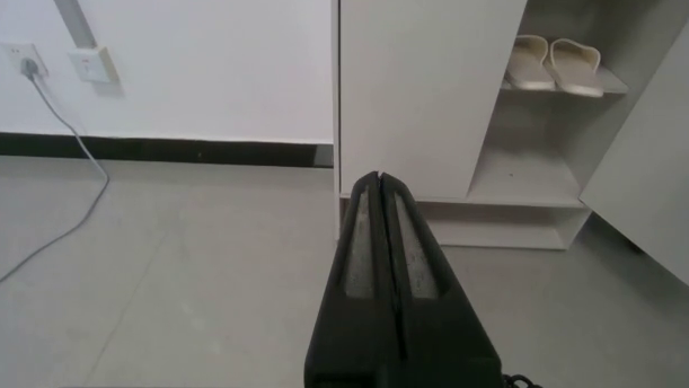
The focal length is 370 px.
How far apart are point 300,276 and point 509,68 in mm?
606

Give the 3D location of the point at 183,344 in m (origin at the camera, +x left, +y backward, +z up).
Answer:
(0.317, -0.713, -0.295)

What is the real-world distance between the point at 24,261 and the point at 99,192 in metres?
0.241

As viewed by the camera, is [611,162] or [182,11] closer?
[611,162]

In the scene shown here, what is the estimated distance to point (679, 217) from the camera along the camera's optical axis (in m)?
0.604

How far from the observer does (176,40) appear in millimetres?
881

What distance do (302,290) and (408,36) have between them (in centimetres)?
54.5

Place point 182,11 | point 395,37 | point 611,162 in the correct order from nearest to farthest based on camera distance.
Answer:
1. point 395,37
2. point 611,162
3. point 182,11

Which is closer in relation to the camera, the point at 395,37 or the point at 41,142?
the point at 395,37

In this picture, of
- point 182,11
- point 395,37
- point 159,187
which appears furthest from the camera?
point 159,187

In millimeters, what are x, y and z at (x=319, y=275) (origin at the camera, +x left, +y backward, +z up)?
(57, -832, -186)

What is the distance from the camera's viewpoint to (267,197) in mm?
1007

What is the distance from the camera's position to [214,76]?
939 mm

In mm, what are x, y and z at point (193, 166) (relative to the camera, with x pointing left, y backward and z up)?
(452, -1102, 82)

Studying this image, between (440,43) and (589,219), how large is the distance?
0.713 meters

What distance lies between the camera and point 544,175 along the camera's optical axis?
0.847 meters

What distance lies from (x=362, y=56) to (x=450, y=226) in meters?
0.492

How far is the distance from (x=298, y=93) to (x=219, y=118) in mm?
240

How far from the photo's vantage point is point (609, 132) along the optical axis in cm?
71.3

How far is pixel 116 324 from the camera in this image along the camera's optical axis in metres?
0.739

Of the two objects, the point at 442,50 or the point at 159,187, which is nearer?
the point at 442,50

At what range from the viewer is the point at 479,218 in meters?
0.932

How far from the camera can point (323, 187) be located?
104.3cm
